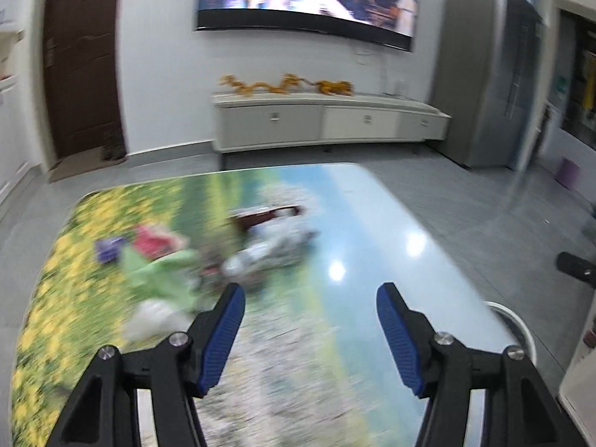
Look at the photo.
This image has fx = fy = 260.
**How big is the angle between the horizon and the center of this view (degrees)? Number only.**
38

